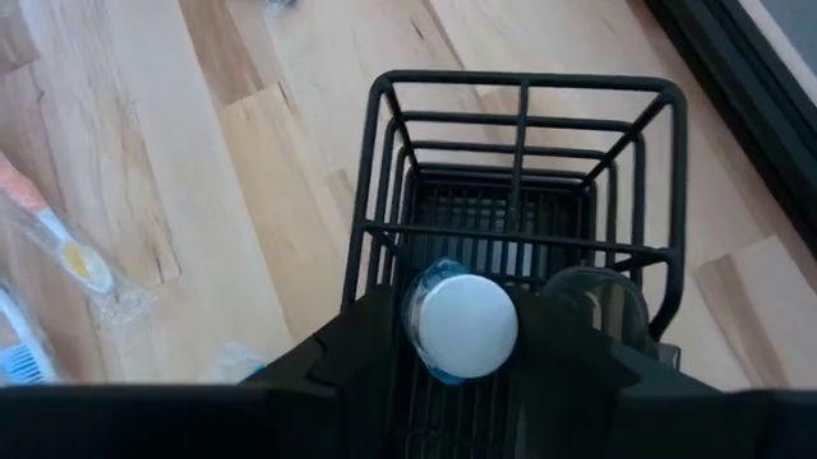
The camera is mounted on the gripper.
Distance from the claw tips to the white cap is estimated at 31 millimetres.
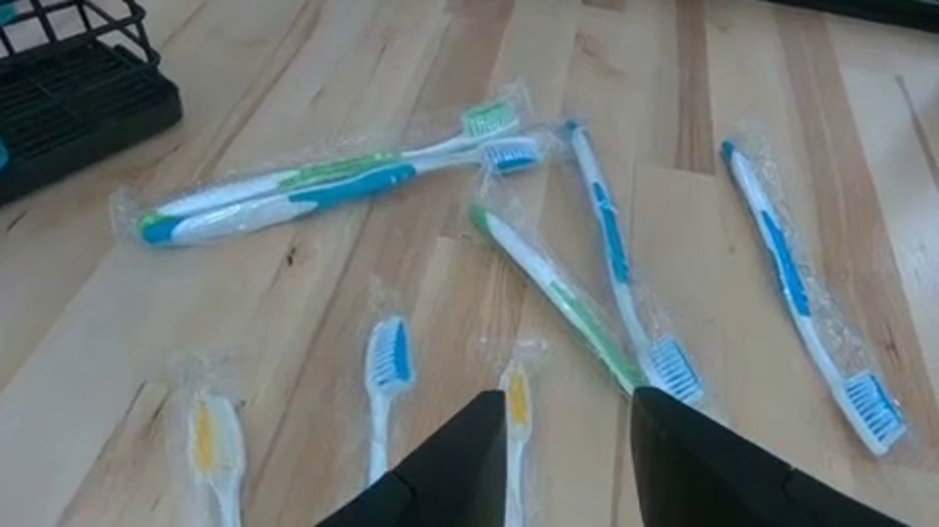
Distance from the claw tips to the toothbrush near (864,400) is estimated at 188 millimetres.
